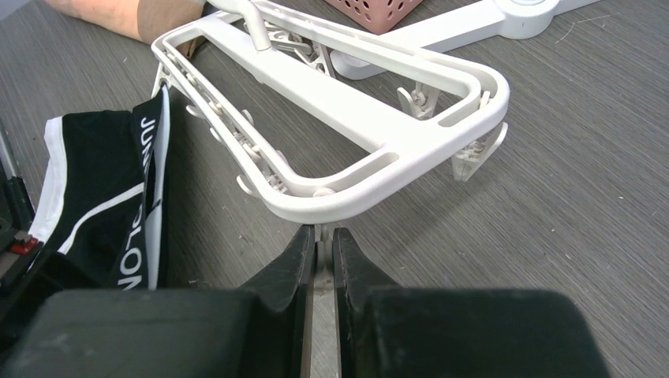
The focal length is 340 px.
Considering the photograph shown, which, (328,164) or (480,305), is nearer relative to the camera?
(480,305)

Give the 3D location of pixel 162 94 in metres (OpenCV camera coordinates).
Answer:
(-0.169, -0.100, 0.341)

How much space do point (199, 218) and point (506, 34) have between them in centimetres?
34.0

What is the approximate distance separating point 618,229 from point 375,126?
22.3cm

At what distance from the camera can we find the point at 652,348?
0.23m

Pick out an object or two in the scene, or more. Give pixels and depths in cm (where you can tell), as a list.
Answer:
- white clip hanger [347,118]
- firmer waistband [146,228]: 29.9 cm

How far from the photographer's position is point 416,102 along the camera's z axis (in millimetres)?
221

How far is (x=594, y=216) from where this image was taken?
260mm

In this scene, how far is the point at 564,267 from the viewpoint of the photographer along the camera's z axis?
0.830 feet

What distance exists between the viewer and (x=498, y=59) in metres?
0.32

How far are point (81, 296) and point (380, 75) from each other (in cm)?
33.7

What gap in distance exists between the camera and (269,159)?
0.16 metres

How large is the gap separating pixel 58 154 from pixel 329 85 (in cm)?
33.0

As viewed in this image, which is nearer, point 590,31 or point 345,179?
point 345,179

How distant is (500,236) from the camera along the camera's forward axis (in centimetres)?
26.8

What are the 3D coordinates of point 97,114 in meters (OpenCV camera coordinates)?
(-0.261, -0.089, 0.379)

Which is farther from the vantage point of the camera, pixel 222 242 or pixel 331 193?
pixel 222 242

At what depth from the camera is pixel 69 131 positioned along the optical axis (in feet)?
1.21
